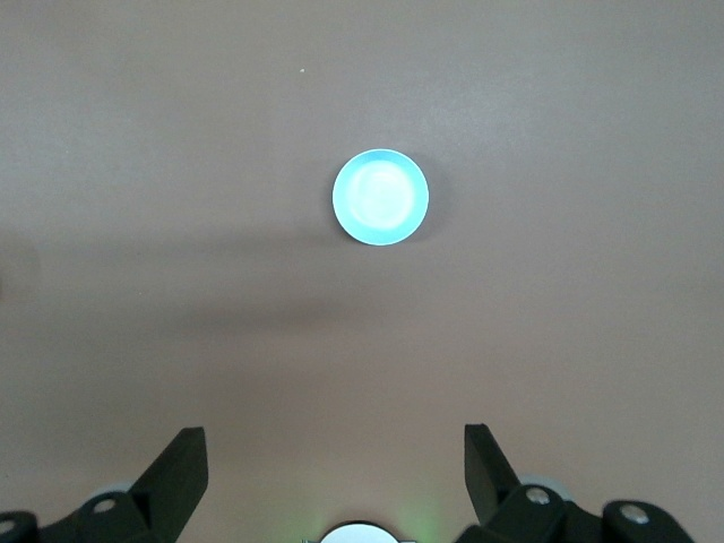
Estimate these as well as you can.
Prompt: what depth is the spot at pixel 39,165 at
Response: 59.9 centimeters

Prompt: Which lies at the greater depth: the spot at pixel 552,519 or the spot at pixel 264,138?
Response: The spot at pixel 264,138

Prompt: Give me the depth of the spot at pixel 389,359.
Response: 64.6 centimeters

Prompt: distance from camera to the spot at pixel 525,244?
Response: 59.9 centimeters

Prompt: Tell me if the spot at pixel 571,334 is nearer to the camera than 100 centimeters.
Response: Yep

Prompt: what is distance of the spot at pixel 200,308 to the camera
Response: 63.9 centimeters

